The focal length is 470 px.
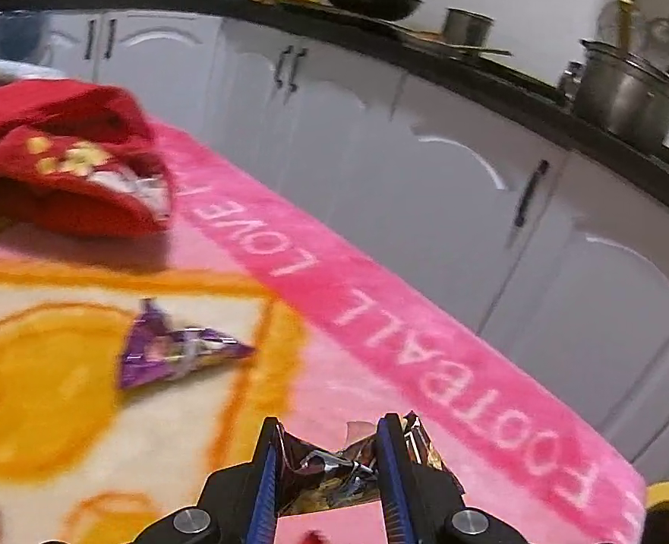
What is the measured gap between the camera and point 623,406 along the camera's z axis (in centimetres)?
65.6

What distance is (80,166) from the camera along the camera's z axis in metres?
0.28

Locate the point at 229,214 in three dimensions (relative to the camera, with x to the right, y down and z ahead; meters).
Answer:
(-0.098, -0.055, 0.433)

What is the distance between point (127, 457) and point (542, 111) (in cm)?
76.2

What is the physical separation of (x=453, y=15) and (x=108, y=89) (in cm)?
108.0

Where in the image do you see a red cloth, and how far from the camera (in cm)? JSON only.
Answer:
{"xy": [53, 159], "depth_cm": 27.6}

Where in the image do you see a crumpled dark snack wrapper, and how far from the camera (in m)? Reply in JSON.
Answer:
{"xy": [334, 472], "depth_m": 0.107}

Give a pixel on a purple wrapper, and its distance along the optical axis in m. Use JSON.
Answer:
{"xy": [175, 352], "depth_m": 0.237}

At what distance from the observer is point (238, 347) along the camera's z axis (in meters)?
0.27

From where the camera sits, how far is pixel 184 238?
376 millimetres

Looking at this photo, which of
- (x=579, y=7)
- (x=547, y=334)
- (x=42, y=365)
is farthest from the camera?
(x=579, y=7)

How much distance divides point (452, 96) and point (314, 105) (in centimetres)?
41.9

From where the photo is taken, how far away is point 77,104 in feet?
1.02

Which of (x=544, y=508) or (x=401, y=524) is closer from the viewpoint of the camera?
(x=401, y=524)

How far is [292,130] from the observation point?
1230mm

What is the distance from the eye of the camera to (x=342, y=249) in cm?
43.7

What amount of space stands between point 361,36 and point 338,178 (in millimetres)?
350

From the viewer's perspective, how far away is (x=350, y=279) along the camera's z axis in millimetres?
396

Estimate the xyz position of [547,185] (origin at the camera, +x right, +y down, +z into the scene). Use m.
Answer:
(0.357, -0.154, 0.725)

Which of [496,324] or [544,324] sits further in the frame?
[496,324]
